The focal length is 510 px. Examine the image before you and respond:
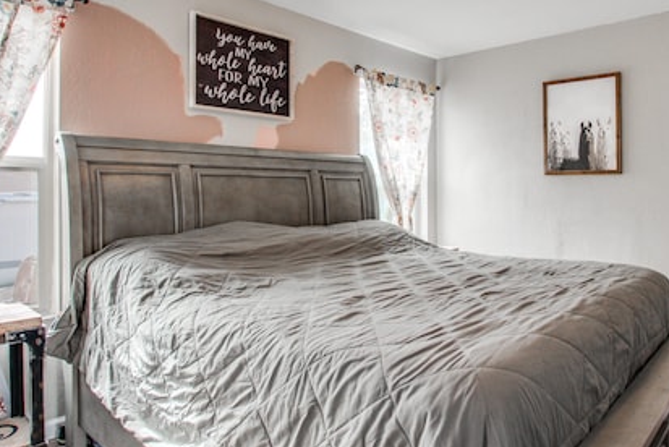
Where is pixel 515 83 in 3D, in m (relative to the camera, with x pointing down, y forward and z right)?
(-1.21, 4.16, 1.57)

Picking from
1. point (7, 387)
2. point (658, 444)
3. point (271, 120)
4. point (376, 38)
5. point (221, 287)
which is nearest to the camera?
point (658, 444)

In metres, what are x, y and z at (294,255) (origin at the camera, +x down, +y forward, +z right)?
(0.15, 2.64, -0.19)

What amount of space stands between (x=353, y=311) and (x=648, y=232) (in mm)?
2901

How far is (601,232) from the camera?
12.2 ft

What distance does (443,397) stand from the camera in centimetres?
104

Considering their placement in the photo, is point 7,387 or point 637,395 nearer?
point 637,395

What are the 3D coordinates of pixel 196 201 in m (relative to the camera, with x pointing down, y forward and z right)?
(-0.13, 2.87, -0.72)

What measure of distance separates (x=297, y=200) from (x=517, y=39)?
2367 millimetres

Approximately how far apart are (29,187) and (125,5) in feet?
3.40

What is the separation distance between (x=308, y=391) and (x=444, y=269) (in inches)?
51.4

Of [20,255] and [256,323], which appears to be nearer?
[256,323]

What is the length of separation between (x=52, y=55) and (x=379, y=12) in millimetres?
2033

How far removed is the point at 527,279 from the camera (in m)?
2.18

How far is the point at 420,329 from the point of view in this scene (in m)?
1.42

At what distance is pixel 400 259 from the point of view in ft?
8.90

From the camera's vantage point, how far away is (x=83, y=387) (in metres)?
2.49

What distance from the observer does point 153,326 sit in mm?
1905

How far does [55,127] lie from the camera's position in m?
2.62

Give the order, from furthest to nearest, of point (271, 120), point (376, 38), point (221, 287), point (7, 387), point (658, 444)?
point (376, 38) > point (271, 120) > point (7, 387) > point (221, 287) > point (658, 444)

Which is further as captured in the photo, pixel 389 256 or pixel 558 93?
pixel 558 93

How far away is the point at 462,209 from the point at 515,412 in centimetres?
371

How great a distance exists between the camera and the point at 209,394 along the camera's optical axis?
158 cm
